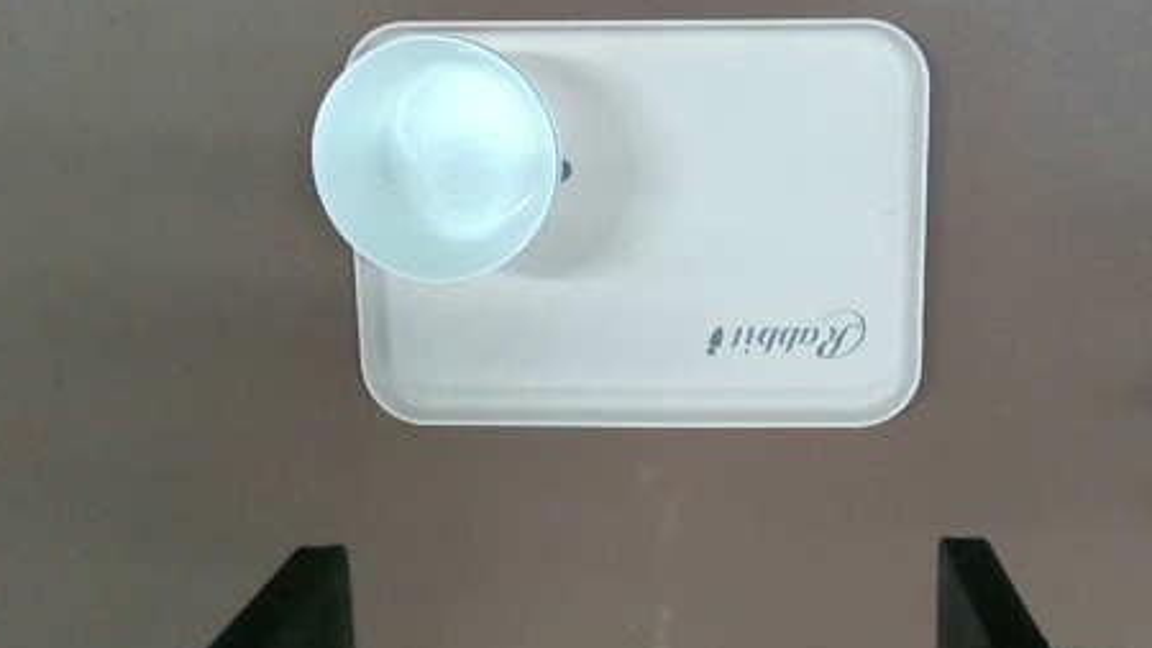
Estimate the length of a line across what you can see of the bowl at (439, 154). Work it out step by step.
True size ≈ 11.9 cm
Edge pixels: (439, 37), (439, 280)
Size in the image = 280 - 37 = 243 px
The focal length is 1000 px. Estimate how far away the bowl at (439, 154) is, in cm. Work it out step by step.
Depth = focal length · true size / size in the image = 1000 · 11.9 / 243 = 49.0 cm
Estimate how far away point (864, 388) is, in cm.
54.4
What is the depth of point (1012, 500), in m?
0.554
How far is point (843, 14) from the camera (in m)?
0.515
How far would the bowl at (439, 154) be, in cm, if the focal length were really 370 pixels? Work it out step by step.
Depth = focal length · true size / size in the image = 370 · 11.9 / 243 = 18.1 cm
